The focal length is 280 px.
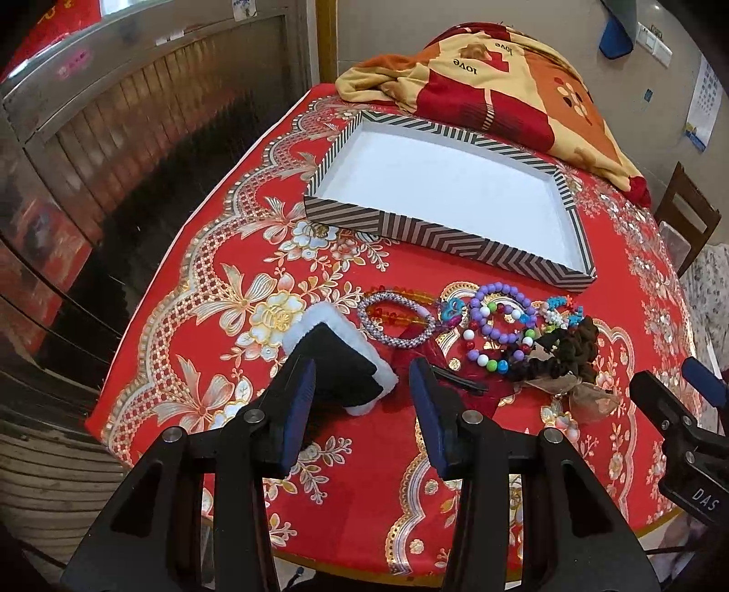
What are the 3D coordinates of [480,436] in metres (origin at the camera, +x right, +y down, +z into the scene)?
(0.034, 0.039, 0.067)

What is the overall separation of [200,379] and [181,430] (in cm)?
16.5

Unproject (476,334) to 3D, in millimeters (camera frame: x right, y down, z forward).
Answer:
(103, 32, 234)

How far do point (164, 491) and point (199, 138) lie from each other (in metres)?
0.52

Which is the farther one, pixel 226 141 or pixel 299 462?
pixel 226 141

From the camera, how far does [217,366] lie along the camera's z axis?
21.3cm

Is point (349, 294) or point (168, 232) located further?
point (168, 232)

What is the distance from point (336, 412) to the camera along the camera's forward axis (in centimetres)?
20.0

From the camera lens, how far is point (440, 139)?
369 mm

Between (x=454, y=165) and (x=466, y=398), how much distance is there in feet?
1.03

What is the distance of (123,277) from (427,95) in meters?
0.58

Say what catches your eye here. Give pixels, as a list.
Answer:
- silver bracelet (395, 319)
- purple bead bracelet (501, 313)

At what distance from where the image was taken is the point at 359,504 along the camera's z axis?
0.17 m

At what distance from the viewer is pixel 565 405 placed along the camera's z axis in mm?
199

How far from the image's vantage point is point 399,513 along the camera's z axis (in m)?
0.16

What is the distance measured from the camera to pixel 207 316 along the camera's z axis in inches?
9.26

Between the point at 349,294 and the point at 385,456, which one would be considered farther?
the point at 349,294

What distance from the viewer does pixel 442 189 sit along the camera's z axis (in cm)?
32.2
